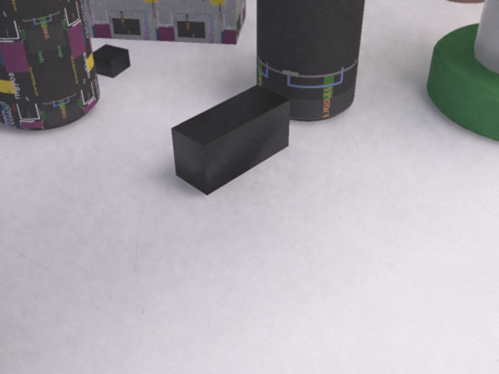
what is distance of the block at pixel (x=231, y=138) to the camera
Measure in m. 0.374 m
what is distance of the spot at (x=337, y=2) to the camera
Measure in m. 0.393 m
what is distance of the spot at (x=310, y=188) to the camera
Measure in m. 0.388 m
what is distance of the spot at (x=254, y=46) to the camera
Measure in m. 0.548 m
